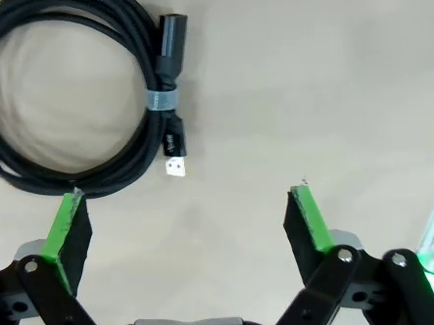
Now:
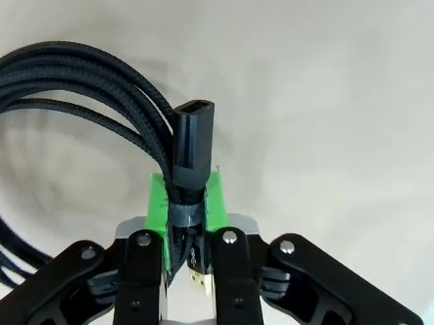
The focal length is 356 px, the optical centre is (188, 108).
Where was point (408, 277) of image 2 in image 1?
[383, 234]
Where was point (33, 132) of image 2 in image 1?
[39, 84]
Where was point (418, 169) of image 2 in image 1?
[384, 123]
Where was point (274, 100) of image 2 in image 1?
[250, 53]
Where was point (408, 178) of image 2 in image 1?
[374, 131]
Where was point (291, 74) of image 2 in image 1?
[264, 31]
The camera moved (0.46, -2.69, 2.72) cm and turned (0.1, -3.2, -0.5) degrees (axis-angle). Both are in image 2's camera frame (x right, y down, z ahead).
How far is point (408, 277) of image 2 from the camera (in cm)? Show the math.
Same point in image 1: (383, 234)
Lens distortion: too large to triangulate
Depth ≈ 23.4 cm
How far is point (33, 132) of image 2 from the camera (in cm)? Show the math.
Same point in image 1: (39, 84)
Lens distortion: too large to triangulate
Depth ≈ 17.5 cm
